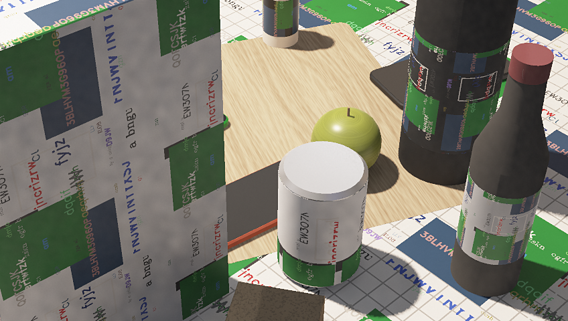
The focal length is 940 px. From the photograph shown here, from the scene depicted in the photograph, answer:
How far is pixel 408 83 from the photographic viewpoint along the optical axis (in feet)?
2.918

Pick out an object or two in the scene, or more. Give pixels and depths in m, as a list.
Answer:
- can (321, 213): 0.754 m
- bottle (504, 180): 0.727 m

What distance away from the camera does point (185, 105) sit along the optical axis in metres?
0.653

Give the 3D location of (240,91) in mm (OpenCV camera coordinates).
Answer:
(-48, -76, 1034)

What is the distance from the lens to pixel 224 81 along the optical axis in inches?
41.27

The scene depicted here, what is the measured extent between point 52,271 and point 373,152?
1.175 feet

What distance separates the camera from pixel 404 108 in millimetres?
909

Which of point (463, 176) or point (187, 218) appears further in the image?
point (463, 176)

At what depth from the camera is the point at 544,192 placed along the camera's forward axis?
915 mm

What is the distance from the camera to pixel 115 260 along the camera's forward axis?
0.689m

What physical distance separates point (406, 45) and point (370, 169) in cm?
23.2

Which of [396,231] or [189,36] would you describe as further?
[396,231]

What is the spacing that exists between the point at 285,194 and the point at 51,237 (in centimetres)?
20.6

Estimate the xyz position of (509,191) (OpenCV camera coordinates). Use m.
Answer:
(0.176, 0.024, 0.732)

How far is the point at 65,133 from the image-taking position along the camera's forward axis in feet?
1.950

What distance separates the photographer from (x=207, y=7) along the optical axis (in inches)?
24.35

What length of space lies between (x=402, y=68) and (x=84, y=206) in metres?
0.516

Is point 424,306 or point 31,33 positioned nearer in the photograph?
point 31,33
